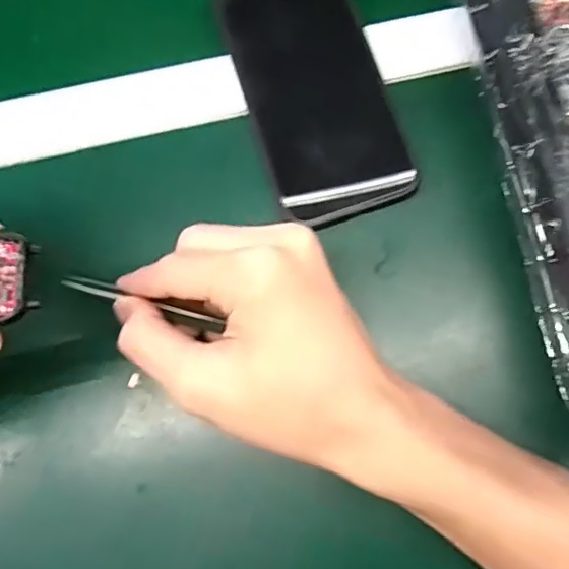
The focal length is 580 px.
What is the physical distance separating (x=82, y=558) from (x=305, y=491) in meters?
0.118

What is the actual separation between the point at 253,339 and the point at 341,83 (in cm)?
16.5

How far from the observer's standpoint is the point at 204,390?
0.247 metres

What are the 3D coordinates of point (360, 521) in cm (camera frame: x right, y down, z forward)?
(4.5, 12.9, 33.6)

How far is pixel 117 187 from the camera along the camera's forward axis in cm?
35.9

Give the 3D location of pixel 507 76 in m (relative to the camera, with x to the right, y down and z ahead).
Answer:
(0.103, -0.096, 0.248)

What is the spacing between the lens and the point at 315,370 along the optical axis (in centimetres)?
23.4

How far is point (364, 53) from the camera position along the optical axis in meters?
0.325

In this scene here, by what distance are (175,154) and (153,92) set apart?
46 millimetres

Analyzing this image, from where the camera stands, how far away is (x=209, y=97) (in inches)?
14.44

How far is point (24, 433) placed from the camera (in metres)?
0.355

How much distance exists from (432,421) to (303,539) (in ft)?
0.406

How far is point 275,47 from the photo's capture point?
319mm

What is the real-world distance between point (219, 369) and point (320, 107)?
0.521ft

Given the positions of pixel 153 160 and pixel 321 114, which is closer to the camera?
pixel 321 114

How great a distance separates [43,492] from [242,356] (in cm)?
17.3

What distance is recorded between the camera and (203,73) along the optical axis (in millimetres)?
361

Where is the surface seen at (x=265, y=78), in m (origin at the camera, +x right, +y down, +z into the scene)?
(-0.009, -0.116, 0.319)

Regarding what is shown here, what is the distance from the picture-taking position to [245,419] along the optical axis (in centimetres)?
24.3

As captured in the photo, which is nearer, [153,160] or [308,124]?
[308,124]
